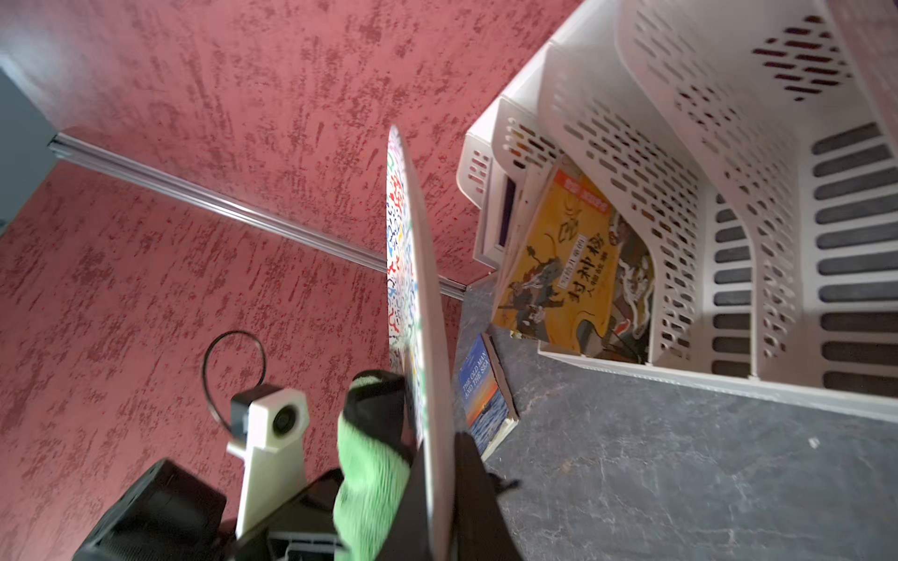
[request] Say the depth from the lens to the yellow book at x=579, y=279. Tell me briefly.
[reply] It's 14.0 inches away.
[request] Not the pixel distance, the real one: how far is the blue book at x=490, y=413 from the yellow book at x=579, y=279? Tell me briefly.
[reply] 15.0 inches or so.
